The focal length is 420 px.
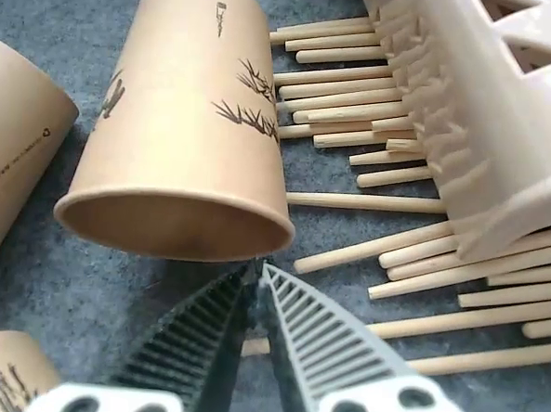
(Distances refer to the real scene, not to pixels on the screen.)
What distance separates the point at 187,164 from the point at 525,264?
12.2 centimetres

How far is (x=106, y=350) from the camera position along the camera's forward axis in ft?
0.548

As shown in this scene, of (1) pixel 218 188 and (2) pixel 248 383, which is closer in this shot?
(1) pixel 218 188

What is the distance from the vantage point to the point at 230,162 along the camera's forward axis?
0.119m

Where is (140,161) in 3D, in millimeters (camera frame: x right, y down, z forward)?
(-36, -12, 113)

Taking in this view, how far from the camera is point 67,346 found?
17.0cm

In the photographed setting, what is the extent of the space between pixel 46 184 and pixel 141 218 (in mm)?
62

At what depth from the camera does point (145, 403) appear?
7.3 cm

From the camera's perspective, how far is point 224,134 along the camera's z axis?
122 mm

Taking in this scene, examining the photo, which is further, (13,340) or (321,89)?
(321,89)

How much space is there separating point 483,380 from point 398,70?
0.392 ft

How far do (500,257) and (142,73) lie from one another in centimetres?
13.7

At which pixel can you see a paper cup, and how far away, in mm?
(179, 122), 119 mm

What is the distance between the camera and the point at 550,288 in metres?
0.147

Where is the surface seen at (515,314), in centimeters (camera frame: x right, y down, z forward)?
(8.4, 3.8, 14.7)

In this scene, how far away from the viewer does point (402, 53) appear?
0.524 ft

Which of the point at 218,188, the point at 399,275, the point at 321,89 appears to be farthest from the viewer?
the point at 321,89

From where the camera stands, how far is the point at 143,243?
160 mm
